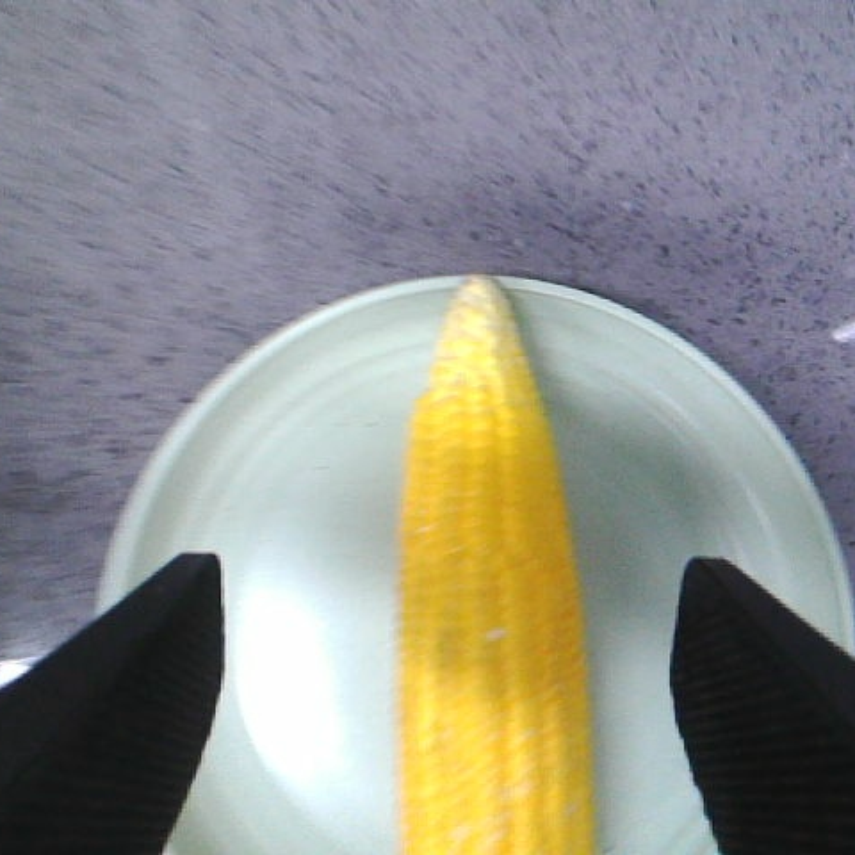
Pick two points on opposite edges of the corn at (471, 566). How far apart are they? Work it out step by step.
Physical size ≈ 4.2 cm
Endpoints: (403, 568), (572, 565)
Size in the image = √((572 − 403)² + (568 − 565)²) = 169 px
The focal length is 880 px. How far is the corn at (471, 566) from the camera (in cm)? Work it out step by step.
Distance = focal length × physical size / size in the image = 880 × 4.2 / 169 = 21.9 cm
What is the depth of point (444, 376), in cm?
22.4
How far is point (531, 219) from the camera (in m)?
0.274
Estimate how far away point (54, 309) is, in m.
0.256
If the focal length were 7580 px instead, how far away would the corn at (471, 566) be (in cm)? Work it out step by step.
Distance = focal length × physical size / size in the image = 7580 × 4.2 / 169 = 188.4 cm
